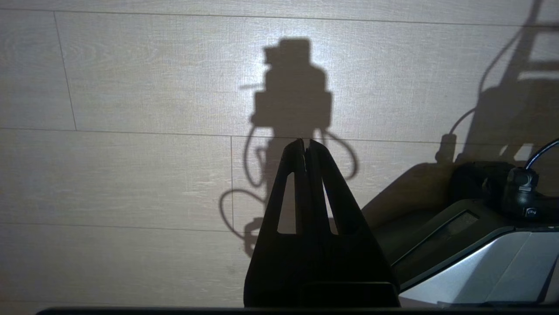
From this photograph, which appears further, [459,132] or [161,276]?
[161,276]

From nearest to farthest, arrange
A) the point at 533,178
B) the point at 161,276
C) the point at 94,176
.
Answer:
the point at 533,178
the point at 94,176
the point at 161,276

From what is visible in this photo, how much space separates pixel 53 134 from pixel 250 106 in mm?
372

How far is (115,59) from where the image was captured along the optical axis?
48.0 centimetres

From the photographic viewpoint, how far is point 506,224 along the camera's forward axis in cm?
30.0

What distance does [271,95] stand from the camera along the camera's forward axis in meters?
0.494

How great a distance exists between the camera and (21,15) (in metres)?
0.463

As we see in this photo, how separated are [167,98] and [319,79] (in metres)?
0.264

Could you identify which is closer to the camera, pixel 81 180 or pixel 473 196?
pixel 473 196

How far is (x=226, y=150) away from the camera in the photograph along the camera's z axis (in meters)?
0.523

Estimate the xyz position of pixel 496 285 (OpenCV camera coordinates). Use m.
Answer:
(0.234, 0.136, 0.308)

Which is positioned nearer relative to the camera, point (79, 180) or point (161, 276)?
point (79, 180)

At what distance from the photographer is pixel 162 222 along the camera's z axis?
57.0 centimetres

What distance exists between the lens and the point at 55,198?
56.3cm

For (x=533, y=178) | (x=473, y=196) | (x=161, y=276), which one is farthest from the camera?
(x=161, y=276)

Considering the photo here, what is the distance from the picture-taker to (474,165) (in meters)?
0.484

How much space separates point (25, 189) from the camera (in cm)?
55.9

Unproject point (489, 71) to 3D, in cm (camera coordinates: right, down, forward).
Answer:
(34.9, -14.9, 47.6)

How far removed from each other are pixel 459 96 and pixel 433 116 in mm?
53

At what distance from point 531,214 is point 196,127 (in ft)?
1.588

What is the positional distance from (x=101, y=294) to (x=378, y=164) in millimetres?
661

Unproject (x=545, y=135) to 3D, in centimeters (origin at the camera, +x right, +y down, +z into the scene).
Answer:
(47.2, -4.3, 50.7)

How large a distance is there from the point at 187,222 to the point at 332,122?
34.4 cm
